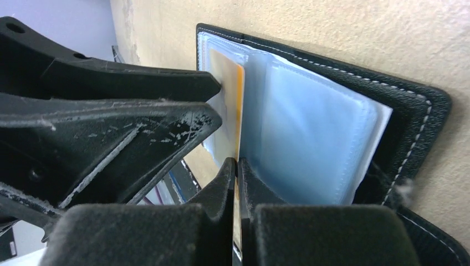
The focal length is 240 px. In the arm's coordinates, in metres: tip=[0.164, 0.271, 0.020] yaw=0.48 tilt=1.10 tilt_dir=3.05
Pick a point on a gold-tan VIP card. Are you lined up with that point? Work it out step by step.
Gold-tan VIP card: pixel (227, 71)
Where the gripper would land, going straight down: (236, 161)
Offset right in the picture ≈ -0.012 m
Offset up in the picture ≈ 0.053 m
Picture right, in the arm's axes = (cos(yaw), sin(yaw)) = (cos(0.48), sin(0.48)) = (0.887, 0.462)
Picture up, in the arm's axes = (-sin(yaw), cos(yaw)) = (-0.462, 0.887)
Move = offset right × picture right + offset up × picture up = -0.012 × (0.887, 0.462) + 0.053 × (-0.462, 0.887) = (-0.035, 0.041) m
Target = tip + move = (0.164, 0.271) + (-0.035, 0.041) = (0.129, 0.312) m
Distance to move = √((-0.035)² + 0.041²) = 0.054 m
Lined up (within 0.02 m)? 0.054 ≥ 0.02, so no
